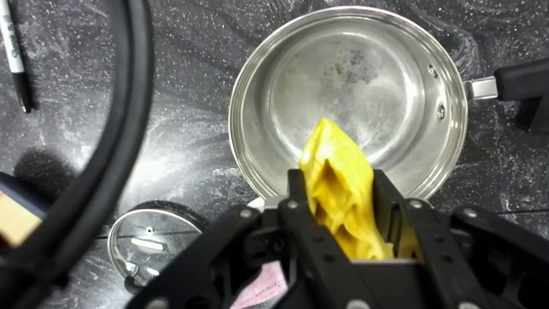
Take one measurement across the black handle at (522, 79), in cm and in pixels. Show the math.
Actual size: about 2.3 cm
Opposite edges: (520, 64), (526, 98)
Size in pixels = sqrt((526 - 520)^2 + (98 - 64)^2) = 35 px
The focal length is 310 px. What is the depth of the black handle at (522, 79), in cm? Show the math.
Distance from the camera = focal length * actual size / size in pixels = 310 * 2.3 / 35 = 20.4 cm
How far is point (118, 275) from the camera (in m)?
0.491
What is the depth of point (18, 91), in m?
0.378
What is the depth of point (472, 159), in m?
0.333
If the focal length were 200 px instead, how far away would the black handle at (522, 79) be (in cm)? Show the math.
Distance from the camera = focal length * actual size / size in pixels = 200 * 2.3 / 35 = 13.1 cm
